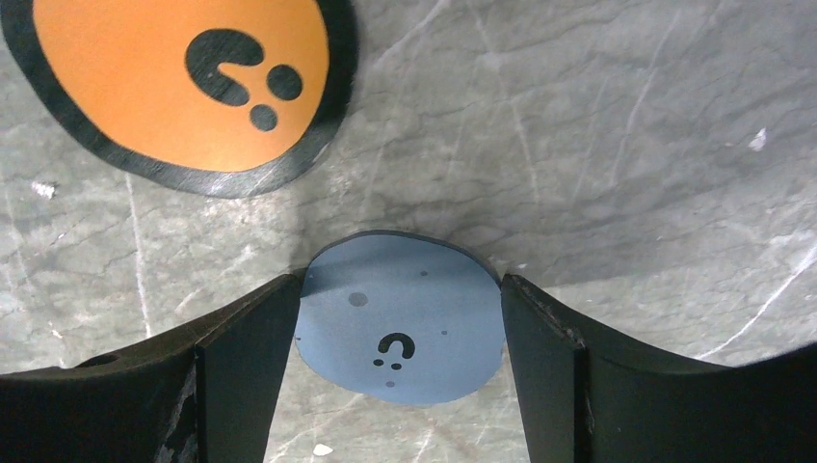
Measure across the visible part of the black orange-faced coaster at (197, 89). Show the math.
Real size ≈ 8.8 cm
Edges: (40, 98), (349, 98)
Size in pixels = 349 - 40 = 309 px
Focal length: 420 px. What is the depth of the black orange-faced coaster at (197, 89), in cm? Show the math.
Distance = focal length · real size / size in pixels = 420 · 8.8 / 309 = 12.0 cm
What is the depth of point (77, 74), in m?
0.113
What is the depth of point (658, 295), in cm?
15.4
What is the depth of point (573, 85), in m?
0.116
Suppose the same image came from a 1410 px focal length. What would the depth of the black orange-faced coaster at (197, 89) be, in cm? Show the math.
Distance = focal length · real size / size in pixels = 1410 · 8.8 / 309 = 40.2 cm
